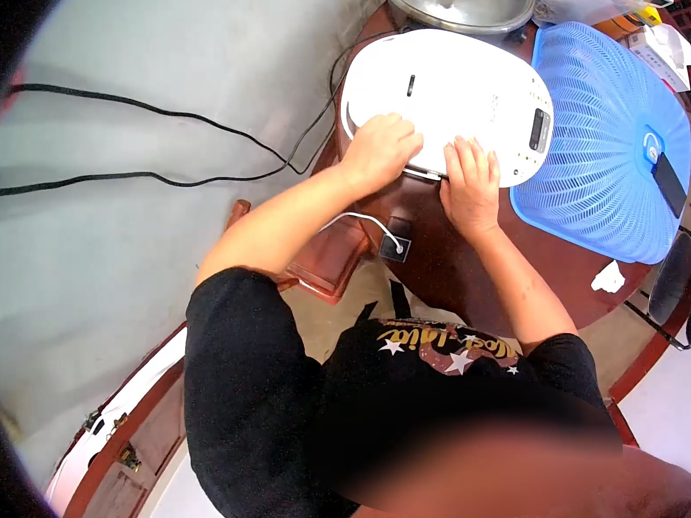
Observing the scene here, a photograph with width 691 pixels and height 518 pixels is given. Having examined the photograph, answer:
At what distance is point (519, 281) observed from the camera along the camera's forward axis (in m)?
0.321

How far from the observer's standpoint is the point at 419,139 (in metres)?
0.298

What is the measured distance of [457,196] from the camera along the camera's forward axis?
348 millimetres

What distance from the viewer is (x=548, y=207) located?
0.411 m

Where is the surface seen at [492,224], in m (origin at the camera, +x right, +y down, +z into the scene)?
(0.217, -0.052, 0.355)

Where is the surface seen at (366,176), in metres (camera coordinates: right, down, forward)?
(0.023, -0.100, 0.315)

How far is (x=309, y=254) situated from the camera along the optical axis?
0.978 meters

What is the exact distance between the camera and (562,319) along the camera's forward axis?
270mm

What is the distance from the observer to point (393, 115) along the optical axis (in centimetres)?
30.2

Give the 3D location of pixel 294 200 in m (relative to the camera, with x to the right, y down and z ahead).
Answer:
(-0.061, -0.068, 0.311)

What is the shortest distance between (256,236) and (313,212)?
0.242 ft

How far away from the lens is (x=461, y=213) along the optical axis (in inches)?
14.19

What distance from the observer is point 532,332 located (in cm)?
28.8

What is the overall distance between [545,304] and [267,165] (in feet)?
2.176
